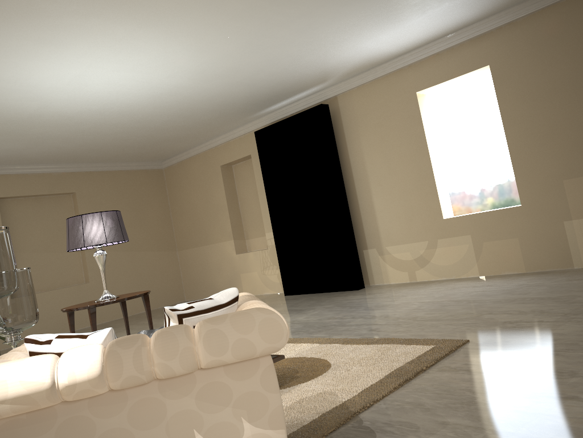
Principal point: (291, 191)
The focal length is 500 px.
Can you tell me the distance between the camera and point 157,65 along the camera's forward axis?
431cm

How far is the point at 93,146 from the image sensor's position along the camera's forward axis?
663 cm

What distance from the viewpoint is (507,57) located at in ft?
15.1

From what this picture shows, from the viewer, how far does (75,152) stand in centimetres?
679

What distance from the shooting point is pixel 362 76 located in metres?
5.63

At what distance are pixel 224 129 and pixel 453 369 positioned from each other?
5.35 m

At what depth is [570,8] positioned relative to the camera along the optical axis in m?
4.22

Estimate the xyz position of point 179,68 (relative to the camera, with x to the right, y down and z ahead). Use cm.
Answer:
(-100, -109, 448)

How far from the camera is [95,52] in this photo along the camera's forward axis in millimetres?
3825

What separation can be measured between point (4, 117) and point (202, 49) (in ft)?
7.33

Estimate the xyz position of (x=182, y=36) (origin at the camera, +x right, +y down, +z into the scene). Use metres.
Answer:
(-0.83, -1.18, 3.84)

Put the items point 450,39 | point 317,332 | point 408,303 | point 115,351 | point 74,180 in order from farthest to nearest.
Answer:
point 74,180, point 450,39, point 408,303, point 317,332, point 115,351

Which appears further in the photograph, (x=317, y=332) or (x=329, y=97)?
(x=329, y=97)

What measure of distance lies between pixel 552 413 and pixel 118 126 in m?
5.37

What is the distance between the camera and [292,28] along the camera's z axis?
4081mm

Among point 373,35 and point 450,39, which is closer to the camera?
point 373,35

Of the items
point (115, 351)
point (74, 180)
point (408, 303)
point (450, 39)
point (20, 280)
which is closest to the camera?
point (115, 351)

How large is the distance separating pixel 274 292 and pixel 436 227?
2.63 m

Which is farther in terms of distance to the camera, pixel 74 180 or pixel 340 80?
pixel 74 180

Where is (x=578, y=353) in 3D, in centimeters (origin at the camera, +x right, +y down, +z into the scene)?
(125, 70, 219)

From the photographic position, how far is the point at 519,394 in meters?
1.87

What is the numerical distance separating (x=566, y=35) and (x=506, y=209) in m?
1.57

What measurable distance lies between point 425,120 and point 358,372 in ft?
11.1
